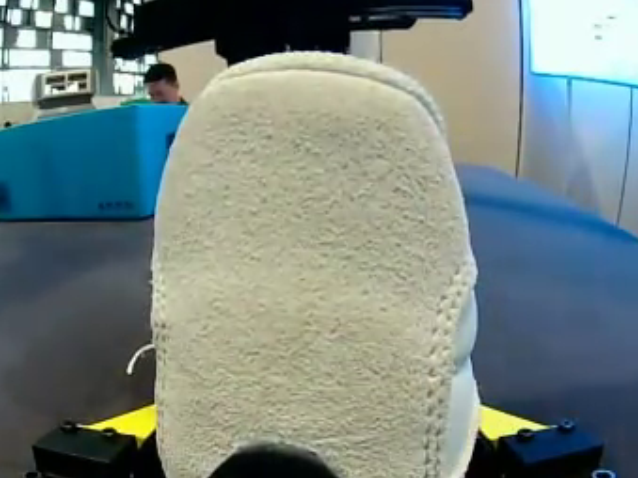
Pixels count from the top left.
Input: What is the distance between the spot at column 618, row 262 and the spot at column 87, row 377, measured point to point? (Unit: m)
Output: 0.452
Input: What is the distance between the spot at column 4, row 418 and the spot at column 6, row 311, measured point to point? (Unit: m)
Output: 0.129
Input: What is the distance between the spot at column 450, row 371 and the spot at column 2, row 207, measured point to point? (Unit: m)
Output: 0.643
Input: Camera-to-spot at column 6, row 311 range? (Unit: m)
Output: 0.220
